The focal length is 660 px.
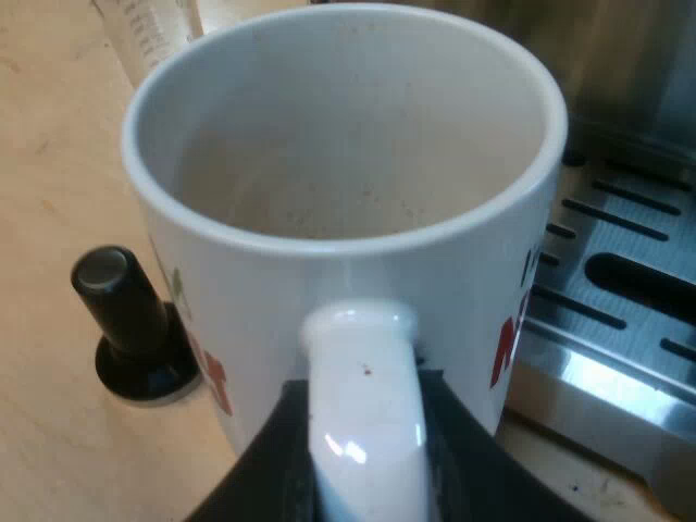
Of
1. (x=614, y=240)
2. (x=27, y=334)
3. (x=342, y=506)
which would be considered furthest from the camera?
(x=27, y=334)

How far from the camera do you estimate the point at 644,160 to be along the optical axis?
286mm

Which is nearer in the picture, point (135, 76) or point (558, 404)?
point (558, 404)

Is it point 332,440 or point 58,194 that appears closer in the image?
point 332,440

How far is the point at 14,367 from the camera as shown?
0.309m

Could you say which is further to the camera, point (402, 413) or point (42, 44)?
point (42, 44)

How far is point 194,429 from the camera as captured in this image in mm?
283

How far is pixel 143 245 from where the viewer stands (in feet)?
1.154

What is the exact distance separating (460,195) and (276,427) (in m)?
0.097

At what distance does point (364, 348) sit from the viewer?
0.325 feet

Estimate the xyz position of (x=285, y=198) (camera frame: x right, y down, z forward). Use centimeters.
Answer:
(-1.9, -2.0, 17.6)

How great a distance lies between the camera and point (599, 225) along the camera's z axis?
26.7cm

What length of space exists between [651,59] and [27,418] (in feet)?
0.983

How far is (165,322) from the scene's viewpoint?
285 millimetres

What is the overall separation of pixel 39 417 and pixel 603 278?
9.54 inches

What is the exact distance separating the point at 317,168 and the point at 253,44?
3.8 cm

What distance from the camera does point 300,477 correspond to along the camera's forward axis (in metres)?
0.081

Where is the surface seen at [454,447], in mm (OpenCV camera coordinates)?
(12, 22, 83)

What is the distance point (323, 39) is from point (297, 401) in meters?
0.093

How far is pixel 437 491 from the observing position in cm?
8.7

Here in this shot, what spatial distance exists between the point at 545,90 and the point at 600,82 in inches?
6.85

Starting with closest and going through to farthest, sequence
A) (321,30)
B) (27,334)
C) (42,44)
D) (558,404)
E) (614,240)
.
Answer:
(321,30), (558,404), (614,240), (27,334), (42,44)

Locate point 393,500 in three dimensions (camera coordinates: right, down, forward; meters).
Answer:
(0.004, 0.029, 0.084)
